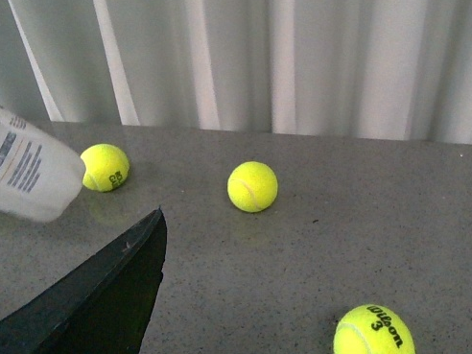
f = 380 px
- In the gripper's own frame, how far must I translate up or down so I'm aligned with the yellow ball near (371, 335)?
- down: 218 millimeters
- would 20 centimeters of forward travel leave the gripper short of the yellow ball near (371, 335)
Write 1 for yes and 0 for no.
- 0
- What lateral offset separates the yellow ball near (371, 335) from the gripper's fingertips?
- right: 58 millimeters
